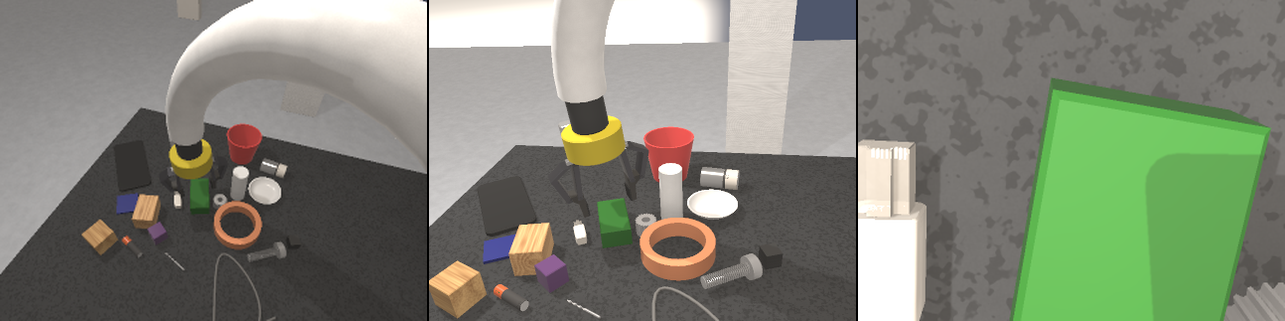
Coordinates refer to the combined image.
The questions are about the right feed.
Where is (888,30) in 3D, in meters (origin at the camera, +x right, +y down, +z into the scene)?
(-0.040, -0.029, 0.131)

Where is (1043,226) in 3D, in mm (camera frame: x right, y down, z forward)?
(-5, 13, 112)

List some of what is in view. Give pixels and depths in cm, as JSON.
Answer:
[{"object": "plug", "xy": [884, 248], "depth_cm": 12.6}, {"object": "block", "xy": [1125, 265], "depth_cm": 11.5}]

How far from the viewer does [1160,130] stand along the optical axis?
10.9 cm

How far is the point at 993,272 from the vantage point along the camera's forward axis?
0.474 ft

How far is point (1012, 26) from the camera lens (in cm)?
13.2

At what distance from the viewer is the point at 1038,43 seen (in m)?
0.133

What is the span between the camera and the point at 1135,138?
0.359 ft

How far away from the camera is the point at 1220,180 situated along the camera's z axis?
11.2 centimetres

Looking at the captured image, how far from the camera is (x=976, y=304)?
146 millimetres

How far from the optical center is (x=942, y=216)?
0.462 ft
